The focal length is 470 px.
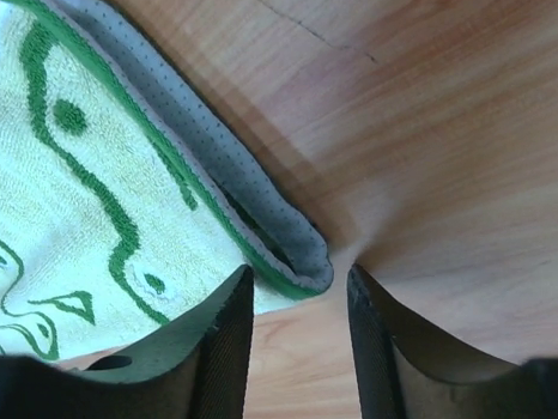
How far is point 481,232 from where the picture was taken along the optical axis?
4.53 inches

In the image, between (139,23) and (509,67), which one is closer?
(509,67)

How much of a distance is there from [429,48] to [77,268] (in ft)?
0.605

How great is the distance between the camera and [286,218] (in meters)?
0.138

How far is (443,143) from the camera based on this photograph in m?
0.104

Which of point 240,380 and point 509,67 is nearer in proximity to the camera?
point 509,67

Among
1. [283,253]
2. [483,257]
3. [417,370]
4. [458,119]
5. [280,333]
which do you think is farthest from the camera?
[280,333]

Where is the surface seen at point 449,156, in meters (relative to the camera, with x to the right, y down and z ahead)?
(0.040, -0.012, 0.106)

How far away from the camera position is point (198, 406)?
74mm

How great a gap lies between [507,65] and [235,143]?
7.1 centimetres

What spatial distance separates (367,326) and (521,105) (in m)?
0.058

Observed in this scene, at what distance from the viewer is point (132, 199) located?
16.3cm

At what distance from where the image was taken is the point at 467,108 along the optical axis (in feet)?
0.317

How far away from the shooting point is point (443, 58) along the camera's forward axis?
0.092 m

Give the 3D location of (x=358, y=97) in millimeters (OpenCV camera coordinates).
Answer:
(18, -26, 107)

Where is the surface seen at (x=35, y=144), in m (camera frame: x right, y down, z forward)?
(-0.083, -0.022, 0.162)

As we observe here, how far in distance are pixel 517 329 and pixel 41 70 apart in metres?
0.158

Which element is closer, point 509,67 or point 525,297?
point 509,67

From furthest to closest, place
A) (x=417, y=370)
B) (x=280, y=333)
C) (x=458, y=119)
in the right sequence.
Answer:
(x=280, y=333) → (x=458, y=119) → (x=417, y=370)

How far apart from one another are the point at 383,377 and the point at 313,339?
0.332ft

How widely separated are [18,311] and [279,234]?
0.233 meters

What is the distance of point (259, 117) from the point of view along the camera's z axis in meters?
0.124

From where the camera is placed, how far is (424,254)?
128 mm
